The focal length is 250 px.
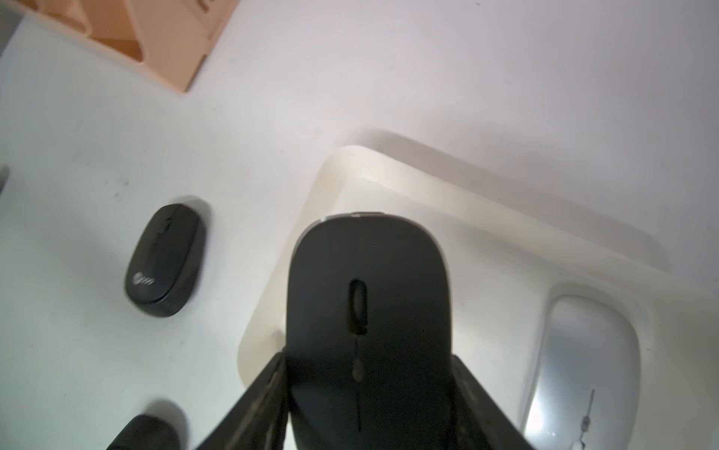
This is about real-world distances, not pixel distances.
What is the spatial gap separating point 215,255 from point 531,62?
0.332 m

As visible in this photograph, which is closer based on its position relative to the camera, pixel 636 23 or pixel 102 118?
pixel 636 23

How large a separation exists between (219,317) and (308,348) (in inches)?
7.83

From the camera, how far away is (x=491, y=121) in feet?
0.715

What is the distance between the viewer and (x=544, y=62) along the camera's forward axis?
0.716 feet

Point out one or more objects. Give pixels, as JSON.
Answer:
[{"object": "black mouse", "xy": [365, 273]}]

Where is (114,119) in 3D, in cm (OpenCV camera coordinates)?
(-28.6, -11.1, 29.0)

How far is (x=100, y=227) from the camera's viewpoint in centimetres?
27.1

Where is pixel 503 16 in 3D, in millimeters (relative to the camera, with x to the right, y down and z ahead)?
(130, -177, 231)

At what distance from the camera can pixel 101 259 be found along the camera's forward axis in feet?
0.869

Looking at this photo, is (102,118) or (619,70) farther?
(102,118)

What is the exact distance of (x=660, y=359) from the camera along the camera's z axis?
0.559 ft

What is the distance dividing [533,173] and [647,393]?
0.517 feet

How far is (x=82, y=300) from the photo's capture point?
10.29 inches

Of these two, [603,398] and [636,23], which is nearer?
[603,398]

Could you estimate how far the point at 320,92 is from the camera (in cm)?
25.0

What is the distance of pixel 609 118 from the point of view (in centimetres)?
20.3

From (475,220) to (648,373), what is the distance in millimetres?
146
